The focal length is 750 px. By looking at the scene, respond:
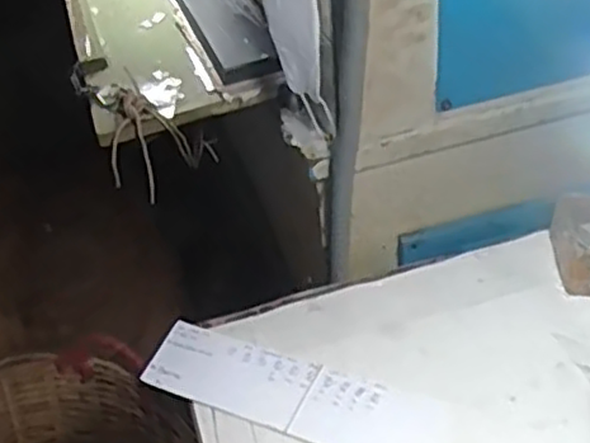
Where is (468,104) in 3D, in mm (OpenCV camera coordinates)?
(190, -130, 844)

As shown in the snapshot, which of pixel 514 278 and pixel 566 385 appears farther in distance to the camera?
pixel 514 278

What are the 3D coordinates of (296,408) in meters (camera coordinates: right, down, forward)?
(-0.001, 0.187, 0.778)

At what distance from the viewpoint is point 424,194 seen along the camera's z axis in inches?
35.46

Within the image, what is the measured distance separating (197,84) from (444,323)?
0.406 m

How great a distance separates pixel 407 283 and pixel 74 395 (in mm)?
641

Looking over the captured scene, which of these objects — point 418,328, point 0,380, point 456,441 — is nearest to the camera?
point 456,441

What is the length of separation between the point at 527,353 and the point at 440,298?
10.8cm

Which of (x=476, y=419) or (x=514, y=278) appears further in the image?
(x=514, y=278)

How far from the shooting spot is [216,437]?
0.756m

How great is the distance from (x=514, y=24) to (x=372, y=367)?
0.393 metres

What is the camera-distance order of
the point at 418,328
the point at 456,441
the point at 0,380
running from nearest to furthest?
the point at 456,441 < the point at 418,328 < the point at 0,380

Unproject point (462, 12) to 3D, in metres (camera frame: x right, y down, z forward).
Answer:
(0.171, -0.216, 0.778)

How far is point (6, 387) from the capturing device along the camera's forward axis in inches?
47.27

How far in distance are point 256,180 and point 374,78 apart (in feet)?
3.934

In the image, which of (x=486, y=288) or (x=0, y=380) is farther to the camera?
(x=0, y=380)

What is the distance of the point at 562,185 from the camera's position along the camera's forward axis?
0.961m

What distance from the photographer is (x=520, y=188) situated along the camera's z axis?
950 millimetres

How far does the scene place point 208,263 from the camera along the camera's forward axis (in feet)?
6.607

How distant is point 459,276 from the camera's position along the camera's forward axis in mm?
916

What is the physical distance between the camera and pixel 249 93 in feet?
2.916

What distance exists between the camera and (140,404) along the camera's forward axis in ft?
3.991

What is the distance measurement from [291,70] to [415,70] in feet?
0.423
